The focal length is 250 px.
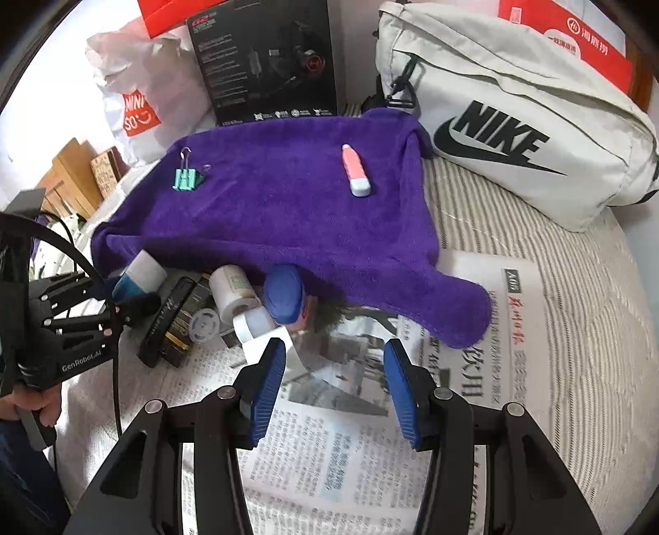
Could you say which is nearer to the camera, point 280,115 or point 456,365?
point 456,365

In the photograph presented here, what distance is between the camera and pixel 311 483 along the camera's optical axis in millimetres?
107

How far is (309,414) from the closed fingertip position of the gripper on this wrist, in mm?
46

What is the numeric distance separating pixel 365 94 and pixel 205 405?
47.1 centimetres

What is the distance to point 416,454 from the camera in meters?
0.113

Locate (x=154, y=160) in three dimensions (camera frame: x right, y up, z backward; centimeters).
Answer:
(-33.6, 22.4, -34.4)

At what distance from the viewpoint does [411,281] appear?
0.136m

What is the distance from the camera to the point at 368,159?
24.9 cm

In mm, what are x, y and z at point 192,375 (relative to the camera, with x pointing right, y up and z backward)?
(-101, -67, -150)

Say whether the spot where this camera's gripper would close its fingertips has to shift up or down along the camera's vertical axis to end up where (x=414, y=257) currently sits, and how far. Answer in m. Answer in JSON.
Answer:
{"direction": "up", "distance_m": 0.049}

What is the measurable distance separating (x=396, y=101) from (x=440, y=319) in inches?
8.77

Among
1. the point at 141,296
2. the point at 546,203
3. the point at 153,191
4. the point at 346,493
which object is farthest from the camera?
the point at 153,191

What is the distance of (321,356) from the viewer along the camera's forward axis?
15.3 cm

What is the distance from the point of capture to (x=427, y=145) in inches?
9.43

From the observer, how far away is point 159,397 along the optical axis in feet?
0.457

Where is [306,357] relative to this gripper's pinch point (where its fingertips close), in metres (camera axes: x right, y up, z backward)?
(-0.019, -0.012, -0.024)

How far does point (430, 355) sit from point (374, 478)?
82 mm

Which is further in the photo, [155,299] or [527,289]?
[155,299]

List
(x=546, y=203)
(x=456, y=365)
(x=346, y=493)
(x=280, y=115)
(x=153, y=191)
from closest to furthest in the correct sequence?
(x=346, y=493), (x=456, y=365), (x=546, y=203), (x=153, y=191), (x=280, y=115)

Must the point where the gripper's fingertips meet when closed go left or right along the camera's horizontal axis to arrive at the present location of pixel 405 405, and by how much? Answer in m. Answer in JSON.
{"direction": "right", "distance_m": 0.024}

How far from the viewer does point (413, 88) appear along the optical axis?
0.644ft

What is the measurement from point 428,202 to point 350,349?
0.506 ft

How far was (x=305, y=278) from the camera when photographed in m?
0.159

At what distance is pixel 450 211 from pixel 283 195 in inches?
6.20

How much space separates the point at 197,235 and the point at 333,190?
137mm

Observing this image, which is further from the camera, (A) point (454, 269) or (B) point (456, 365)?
(A) point (454, 269)

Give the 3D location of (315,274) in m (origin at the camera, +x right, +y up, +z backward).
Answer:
(-0.012, 0.003, -0.153)
